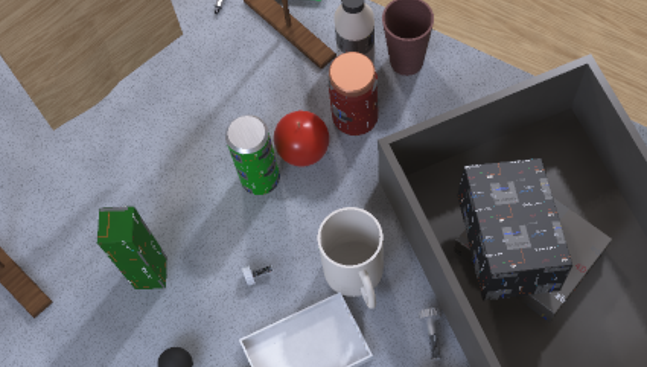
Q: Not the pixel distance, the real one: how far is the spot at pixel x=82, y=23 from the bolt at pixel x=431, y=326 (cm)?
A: Approximately 53.5cm
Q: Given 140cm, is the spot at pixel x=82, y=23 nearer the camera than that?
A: Yes
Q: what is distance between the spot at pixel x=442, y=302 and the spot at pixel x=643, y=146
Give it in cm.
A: Approximately 31.6cm
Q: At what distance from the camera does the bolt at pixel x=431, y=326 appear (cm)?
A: Approximately 116.9cm
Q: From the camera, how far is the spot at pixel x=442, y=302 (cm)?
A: Approximately 117.9cm
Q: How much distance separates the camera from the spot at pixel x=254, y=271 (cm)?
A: Approximately 122.2cm
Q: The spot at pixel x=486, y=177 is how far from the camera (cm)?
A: Approximately 113.9cm
